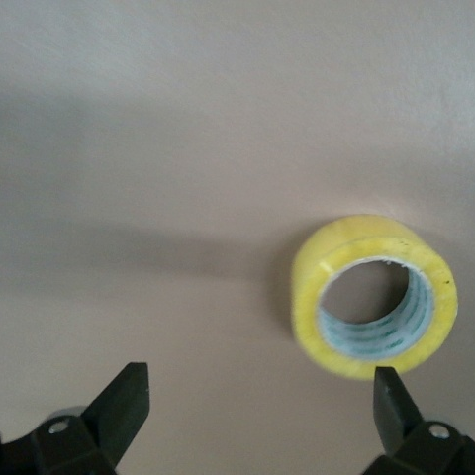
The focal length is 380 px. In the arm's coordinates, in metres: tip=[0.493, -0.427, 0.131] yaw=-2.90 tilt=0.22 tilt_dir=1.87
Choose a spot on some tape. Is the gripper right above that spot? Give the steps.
Tape: at (400, 340)
Spot straight below the gripper: (269, 269)
Error right in the image: about 0.093 m
Error up in the image: about -0.045 m
Image right, in the arm's axes = (cos(yaw), sin(yaw)) = (cos(-2.90), sin(-2.90)) = (-0.971, -0.239)
Image up, in the arm's axes = (-sin(yaw), cos(yaw)) = (0.239, -0.971)
Move = error right * image right + error up * image up = 0.093 * (-0.971, -0.239) + (-0.045) * (0.239, -0.971) = (-0.101, 0.021) m
Target = tip + move = (0.493, -0.427) + (-0.101, 0.021) = (0.392, -0.406) m
Length of the move = sqrt((-0.101)^2 + 0.021^2) = 0.103 m
Lined up (within 0.02 m)? 0.103 >= 0.02, so no
